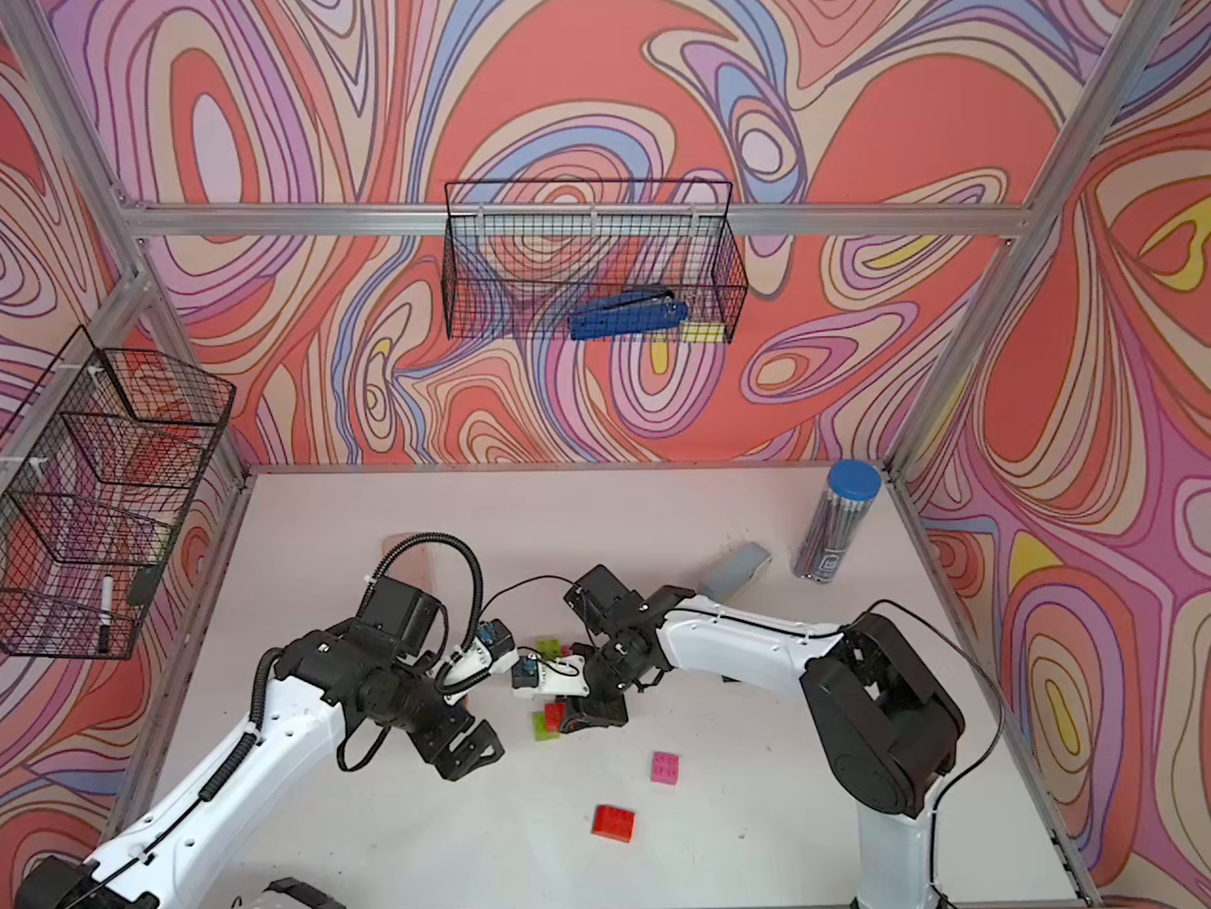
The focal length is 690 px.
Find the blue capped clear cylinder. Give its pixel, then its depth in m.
(851, 487), 0.927 m
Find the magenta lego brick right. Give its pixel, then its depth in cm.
(665, 767), 87.3 cm
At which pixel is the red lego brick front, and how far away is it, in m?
(620, 824), 0.831 m
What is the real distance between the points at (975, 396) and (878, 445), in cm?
20.6
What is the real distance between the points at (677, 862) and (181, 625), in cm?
80.8
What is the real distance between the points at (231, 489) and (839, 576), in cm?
104.4
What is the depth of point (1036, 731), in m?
0.936
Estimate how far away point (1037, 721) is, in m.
0.933
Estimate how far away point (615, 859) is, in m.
0.827
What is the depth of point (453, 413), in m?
1.179
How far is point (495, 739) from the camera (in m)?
0.699
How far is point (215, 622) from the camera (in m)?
1.041
